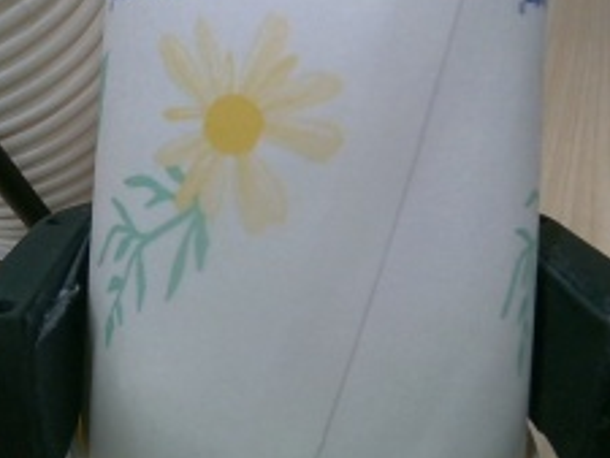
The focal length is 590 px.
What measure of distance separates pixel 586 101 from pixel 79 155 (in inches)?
6.69

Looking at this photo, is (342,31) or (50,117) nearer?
(342,31)

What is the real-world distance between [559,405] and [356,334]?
3.2 centimetres

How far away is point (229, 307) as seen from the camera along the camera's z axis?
0.179ft

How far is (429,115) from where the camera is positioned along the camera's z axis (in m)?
0.05

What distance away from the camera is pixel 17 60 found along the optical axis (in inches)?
4.38

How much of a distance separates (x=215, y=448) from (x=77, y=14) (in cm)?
10.0

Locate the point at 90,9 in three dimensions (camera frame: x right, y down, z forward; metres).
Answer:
(-0.047, -0.048, 0.123)

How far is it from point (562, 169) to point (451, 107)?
0.16 metres

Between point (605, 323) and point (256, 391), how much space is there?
0.117 feet

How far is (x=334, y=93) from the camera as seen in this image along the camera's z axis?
0.05m

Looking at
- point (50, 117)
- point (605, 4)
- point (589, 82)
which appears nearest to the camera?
point (50, 117)

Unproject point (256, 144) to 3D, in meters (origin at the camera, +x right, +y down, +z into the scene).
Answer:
(-0.004, -0.008, 0.052)

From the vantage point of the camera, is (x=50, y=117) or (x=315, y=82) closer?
(x=315, y=82)

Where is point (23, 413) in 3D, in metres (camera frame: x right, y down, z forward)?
(-0.031, 0.020, 0.062)

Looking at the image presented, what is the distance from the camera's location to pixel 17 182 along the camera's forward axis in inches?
4.69

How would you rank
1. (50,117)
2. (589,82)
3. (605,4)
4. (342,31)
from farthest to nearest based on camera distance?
(605,4), (589,82), (50,117), (342,31)

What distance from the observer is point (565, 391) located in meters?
0.07

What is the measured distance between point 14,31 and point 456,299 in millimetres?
98

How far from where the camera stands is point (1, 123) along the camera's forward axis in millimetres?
118

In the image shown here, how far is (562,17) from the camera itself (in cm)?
23.7

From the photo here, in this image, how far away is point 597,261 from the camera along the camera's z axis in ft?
0.24

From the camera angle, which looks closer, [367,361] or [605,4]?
[367,361]
